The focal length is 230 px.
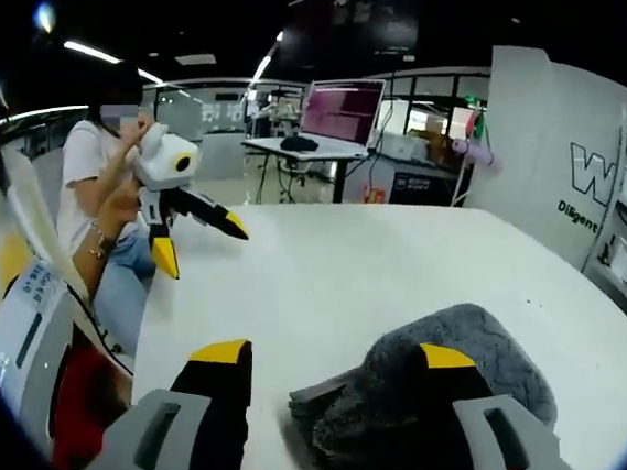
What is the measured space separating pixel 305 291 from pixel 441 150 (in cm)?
270.7

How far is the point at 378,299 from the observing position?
291mm

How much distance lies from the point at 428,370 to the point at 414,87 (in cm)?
494.0

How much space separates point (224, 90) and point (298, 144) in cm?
605.1

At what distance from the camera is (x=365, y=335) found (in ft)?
0.771

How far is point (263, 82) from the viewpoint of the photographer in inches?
204.20

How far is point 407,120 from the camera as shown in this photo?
3935 mm

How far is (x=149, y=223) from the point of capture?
22.3cm

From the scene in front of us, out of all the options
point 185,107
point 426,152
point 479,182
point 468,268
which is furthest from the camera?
point 185,107

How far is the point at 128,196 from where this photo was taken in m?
0.250

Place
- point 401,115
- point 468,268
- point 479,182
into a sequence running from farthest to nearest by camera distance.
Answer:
point 401,115 > point 479,182 > point 468,268

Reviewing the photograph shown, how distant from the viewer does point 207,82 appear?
464.1 centimetres

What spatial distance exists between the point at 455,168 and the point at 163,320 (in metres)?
2.873

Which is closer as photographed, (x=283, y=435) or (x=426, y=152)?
(x=283, y=435)

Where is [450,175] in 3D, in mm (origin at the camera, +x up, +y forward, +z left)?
(677, 2230, -1517)

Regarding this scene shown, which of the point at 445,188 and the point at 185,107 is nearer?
the point at 445,188

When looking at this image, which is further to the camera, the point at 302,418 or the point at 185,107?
the point at 185,107

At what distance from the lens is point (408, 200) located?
7.403ft

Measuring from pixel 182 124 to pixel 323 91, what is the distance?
19.314 ft

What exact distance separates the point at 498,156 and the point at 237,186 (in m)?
3.394

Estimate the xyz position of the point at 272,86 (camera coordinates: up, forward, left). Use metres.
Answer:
(4.059, 5.375, 1.166)

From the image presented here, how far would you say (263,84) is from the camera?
5.236m

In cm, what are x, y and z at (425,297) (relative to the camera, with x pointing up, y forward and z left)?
(-9.0, 30.0, -16.1)
